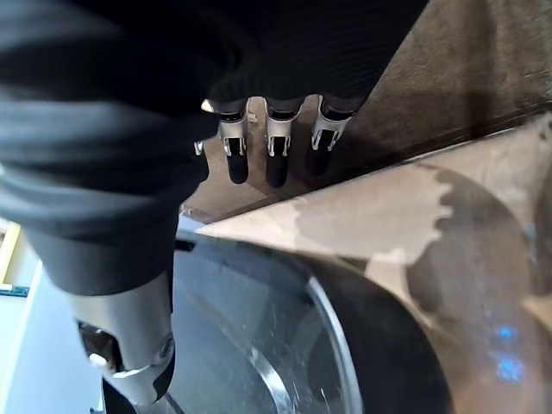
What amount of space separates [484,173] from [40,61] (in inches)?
5.65

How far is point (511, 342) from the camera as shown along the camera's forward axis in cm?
9.4

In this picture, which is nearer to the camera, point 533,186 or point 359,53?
point 359,53

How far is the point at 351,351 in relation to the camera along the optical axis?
0.337 ft

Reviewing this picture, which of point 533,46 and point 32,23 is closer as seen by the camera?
point 32,23

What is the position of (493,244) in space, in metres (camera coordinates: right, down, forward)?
(0.089, 0.009, 0.105)

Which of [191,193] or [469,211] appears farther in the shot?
[469,211]

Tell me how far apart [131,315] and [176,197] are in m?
0.031

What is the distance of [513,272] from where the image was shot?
0.324ft

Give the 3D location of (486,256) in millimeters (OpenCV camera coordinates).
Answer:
(86, 14, 105)

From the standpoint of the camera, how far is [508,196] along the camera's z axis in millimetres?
104

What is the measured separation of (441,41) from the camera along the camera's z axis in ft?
0.365

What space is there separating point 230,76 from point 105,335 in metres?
0.069

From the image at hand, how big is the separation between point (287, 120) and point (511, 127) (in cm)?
9.2

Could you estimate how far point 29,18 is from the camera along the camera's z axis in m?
0.038

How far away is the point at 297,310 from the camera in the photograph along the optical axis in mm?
139

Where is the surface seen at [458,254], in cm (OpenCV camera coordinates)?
(8.0, 1.4, 11.2)

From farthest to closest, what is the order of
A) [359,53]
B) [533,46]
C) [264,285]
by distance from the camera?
[264,285]
[533,46]
[359,53]

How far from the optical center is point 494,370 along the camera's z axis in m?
0.095

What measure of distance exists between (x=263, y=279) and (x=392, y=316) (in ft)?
0.221

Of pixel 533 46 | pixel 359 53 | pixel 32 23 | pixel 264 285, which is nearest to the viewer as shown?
pixel 32 23

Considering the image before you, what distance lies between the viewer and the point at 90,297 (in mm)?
61

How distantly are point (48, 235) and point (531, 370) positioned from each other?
0.143 m
